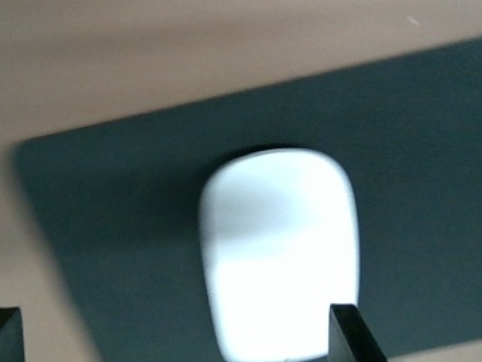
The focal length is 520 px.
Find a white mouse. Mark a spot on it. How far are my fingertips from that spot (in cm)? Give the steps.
Where the fingertips would meet: at (178, 315), depth ≈ 16.4 cm
White mouse: at (279, 223), depth ≈ 21.6 cm
Ahead = object depth - fingertip depth = 21.6 - 16.4 = 5.2 cm
Right of the fingertips ≈ 3.9 cm
Down from the fingertips ≈ -1.9 cm
Distance = sqrt(ahead^2 + right^2 + down^2) = sqrt(5.2^2 + 3.9^2 + (-1.9)^2) = 6.8 cm
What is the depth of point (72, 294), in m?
0.24
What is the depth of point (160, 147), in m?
0.21
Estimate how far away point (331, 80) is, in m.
0.20
